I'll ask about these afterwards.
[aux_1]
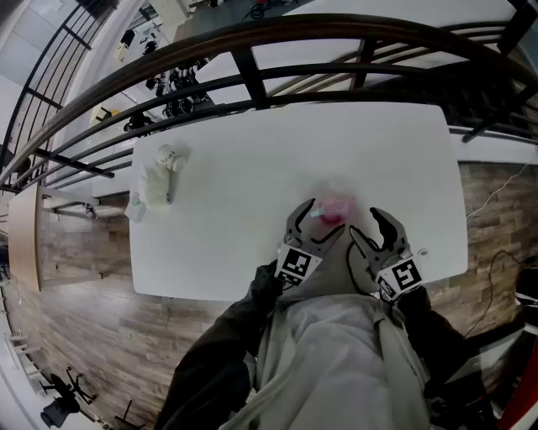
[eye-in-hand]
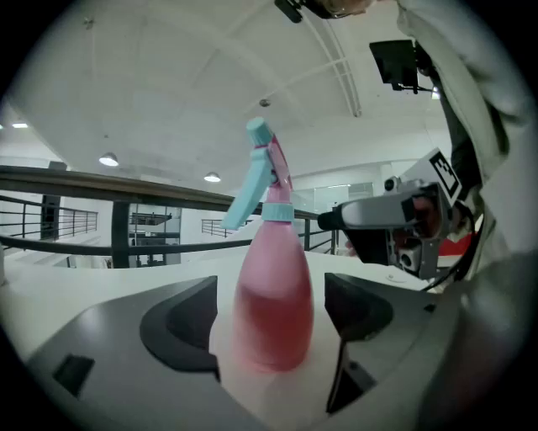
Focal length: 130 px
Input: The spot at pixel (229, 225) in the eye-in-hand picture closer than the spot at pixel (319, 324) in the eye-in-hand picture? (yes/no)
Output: Yes
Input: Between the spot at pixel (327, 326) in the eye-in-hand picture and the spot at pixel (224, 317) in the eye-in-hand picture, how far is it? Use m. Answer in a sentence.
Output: The spot at pixel (224, 317) in the eye-in-hand picture and the spot at pixel (327, 326) in the eye-in-hand picture are 0.162 metres apart.
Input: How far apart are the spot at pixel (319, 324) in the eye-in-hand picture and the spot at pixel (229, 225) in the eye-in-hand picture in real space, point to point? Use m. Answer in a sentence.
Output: From the spot at pixel (319, 324) in the eye-in-hand picture to the spot at pixel (229, 225) in the eye-in-hand picture it is 0.209 metres.
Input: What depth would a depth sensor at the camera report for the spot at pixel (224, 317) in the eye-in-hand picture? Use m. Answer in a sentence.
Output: In camera coordinates, the spot at pixel (224, 317) in the eye-in-hand picture has a depth of 0.166 metres.
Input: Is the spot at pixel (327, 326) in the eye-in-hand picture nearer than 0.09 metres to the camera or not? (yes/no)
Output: No
